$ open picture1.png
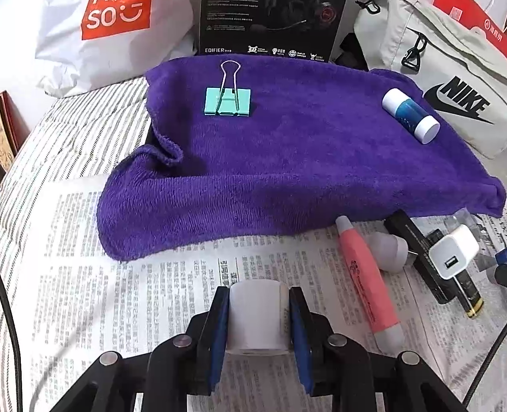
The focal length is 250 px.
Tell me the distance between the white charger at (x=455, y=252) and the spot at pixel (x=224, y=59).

about 28.2 centimetres

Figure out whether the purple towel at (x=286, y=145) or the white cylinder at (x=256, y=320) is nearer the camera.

the white cylinder

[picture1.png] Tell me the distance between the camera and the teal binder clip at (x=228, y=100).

about 21.3 centimetres

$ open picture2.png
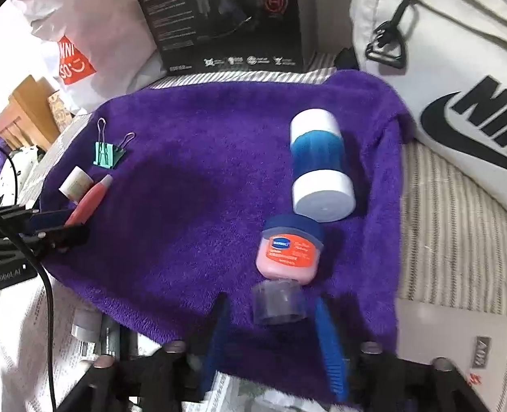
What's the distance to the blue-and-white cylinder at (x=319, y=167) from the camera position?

about 13.7 centimetres

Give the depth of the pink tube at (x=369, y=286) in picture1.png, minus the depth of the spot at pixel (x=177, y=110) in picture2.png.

-12.3 centimetres

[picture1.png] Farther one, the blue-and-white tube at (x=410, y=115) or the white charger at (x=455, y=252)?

the blue-and-white tube

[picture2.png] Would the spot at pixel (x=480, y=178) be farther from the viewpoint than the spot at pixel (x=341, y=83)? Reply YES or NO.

NO

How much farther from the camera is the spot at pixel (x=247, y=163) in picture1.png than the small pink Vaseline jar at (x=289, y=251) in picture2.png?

5.3 centimetres

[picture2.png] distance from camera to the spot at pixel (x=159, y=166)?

about 21.5 centimetres

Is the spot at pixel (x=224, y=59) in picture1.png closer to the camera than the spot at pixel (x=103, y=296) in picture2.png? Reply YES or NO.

NO

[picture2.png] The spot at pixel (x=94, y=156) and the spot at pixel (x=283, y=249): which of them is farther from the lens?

the spot at pixel (x=94, y=156)

